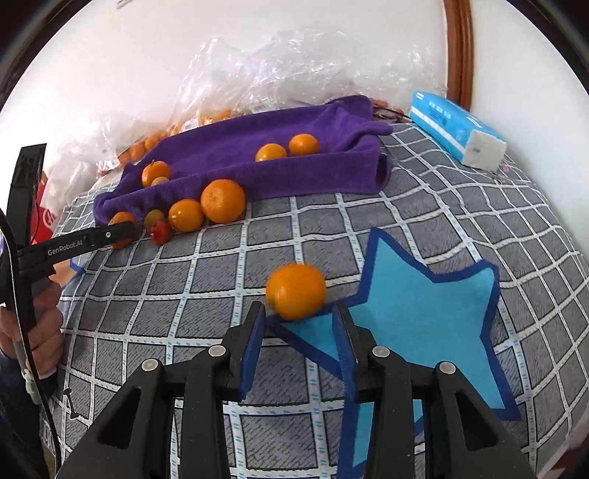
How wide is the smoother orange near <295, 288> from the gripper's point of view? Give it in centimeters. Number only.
3.3
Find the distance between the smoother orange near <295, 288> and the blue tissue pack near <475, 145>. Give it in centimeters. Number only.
27.6
